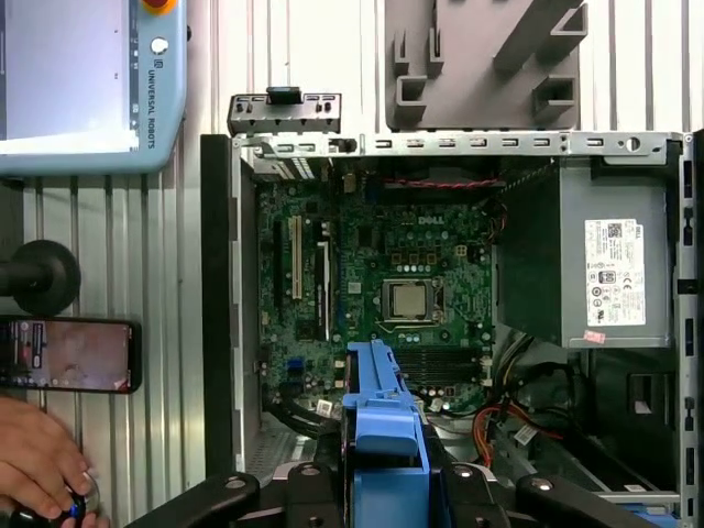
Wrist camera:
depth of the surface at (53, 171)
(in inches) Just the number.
17.6

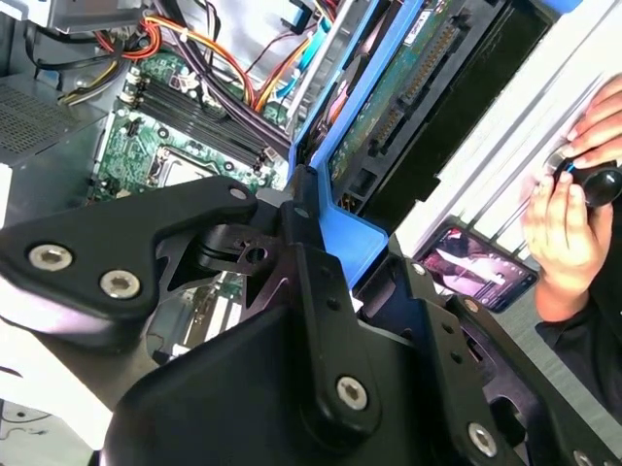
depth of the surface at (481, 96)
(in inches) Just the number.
4.4

